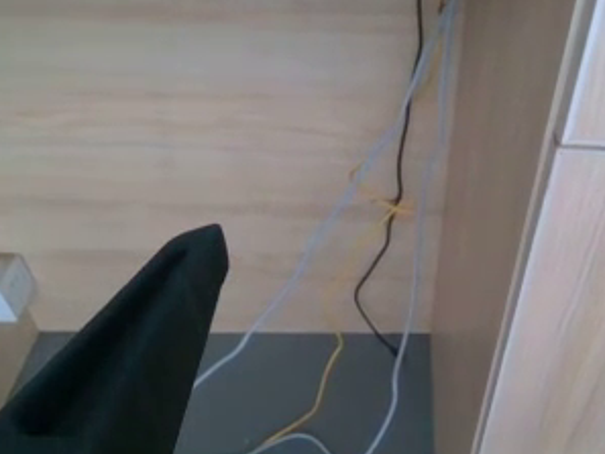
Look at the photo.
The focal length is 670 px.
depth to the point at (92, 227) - 1.195 metres
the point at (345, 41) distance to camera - 0.913 metres
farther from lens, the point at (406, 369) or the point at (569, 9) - The point at (406, 369)
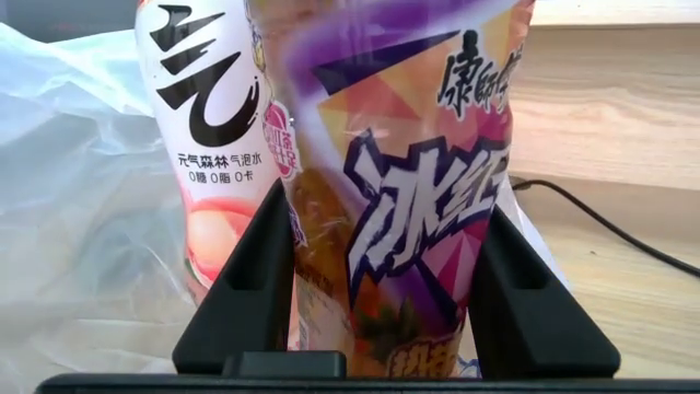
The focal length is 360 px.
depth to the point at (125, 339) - 0.192 metres
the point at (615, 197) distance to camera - 0.368 metres
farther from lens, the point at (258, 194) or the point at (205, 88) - The point at (258, 194)
